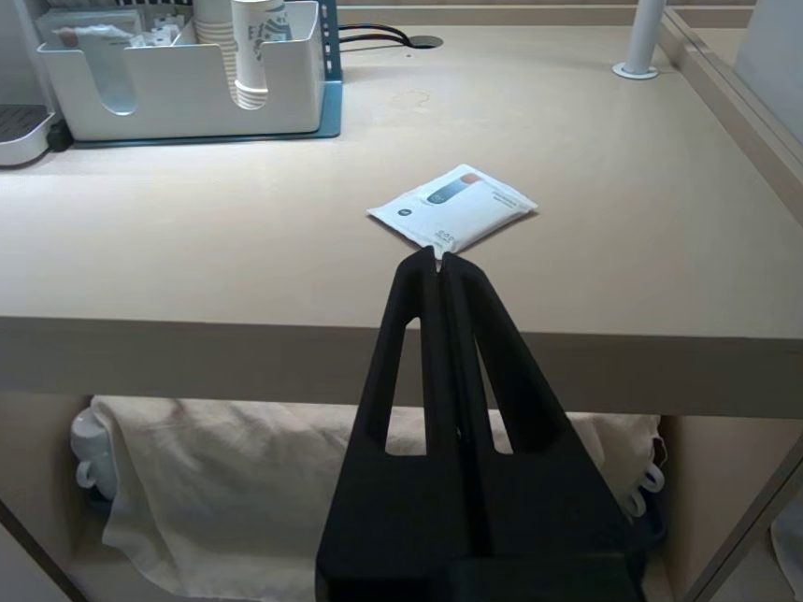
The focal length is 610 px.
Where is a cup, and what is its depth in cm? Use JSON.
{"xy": [258, 3], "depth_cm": 59.4}
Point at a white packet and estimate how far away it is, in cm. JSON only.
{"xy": [445, 213], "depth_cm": 54.5}
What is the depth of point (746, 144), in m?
0.622
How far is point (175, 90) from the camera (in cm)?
63.6
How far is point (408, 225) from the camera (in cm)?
53.3
